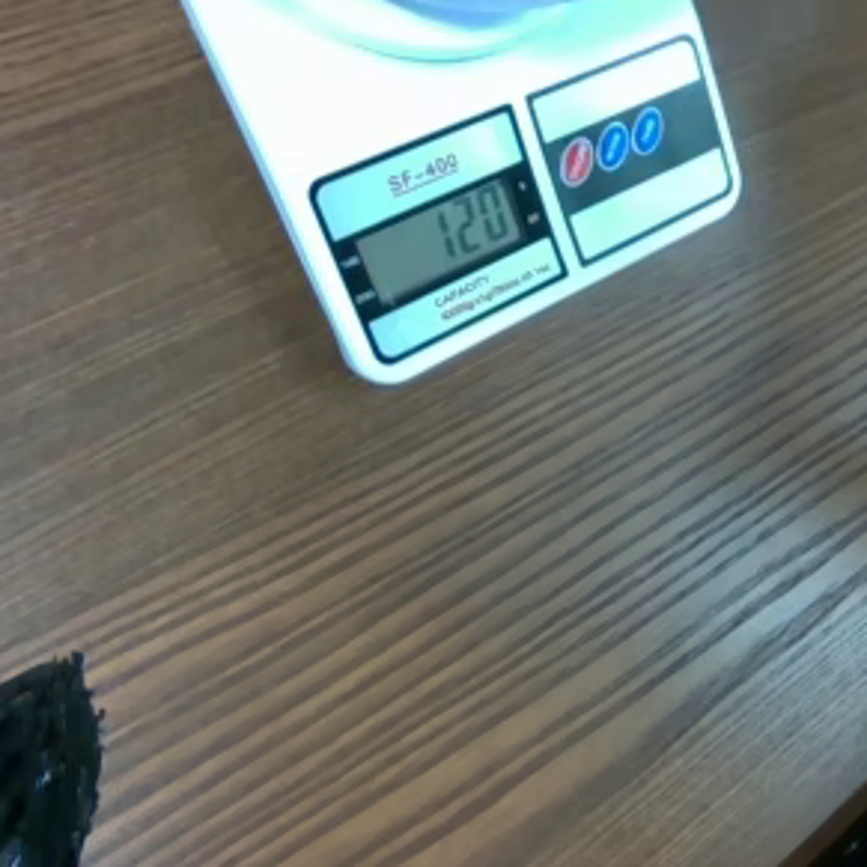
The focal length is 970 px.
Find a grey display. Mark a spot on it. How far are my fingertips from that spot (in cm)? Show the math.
Where the fingertips would meet: pixel (559, 724), depth ≈ 9.5 cm
Grey display: pixel (463, 230), depth ≈ 28.2 cm
Forward = object depth − fingertip depth = 28.2 − 9.5 = 18.7 cm
Right of the fingertips ≈ -3.0 cm
Down from the fingertips ≈ -7.8 cm
Distance = √(forward² + right² + down²) = √(18.7² + (-3.0)² + (-7.8)²) = 20.5 cm
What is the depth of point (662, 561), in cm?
34.1
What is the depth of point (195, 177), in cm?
26.2
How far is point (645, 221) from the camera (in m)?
0.315
